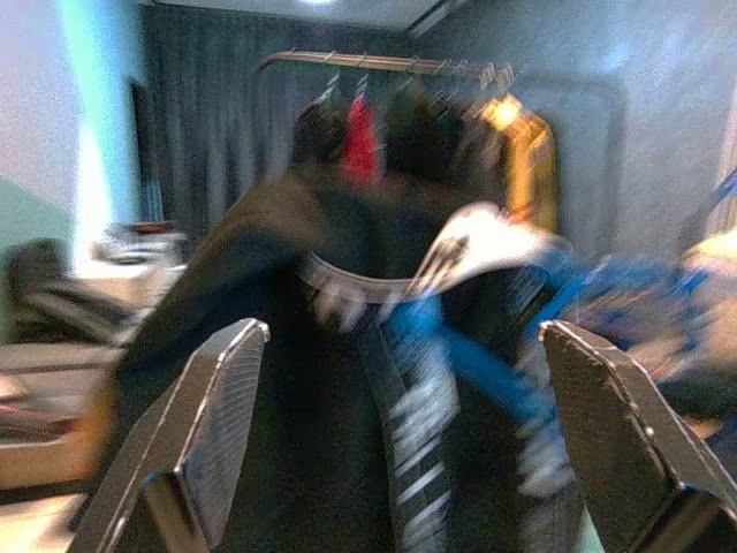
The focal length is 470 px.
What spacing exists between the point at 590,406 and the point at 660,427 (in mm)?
16

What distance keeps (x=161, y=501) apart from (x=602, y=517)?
7.4 cm

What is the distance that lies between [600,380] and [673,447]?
0.016 m

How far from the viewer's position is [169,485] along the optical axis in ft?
0.214

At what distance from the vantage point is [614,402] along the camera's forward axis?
0.079 metres

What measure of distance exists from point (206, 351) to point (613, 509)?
78 mm

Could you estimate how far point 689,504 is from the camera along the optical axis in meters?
0.065

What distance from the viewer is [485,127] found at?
2.850ft

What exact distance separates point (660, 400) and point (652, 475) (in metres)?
0.014

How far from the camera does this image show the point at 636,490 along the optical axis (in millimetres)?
73

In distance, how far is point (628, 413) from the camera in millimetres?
75

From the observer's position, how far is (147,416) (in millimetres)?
74

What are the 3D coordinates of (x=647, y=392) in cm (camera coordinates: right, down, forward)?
(4.6, 2.0, 7.8)

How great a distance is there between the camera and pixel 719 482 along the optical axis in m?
0.064

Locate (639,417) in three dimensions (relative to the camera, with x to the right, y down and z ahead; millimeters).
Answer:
(42, 23, 73)

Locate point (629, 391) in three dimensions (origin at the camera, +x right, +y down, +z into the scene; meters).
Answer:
(0.043, 0.020, 0.078)

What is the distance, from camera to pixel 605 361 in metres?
0.085
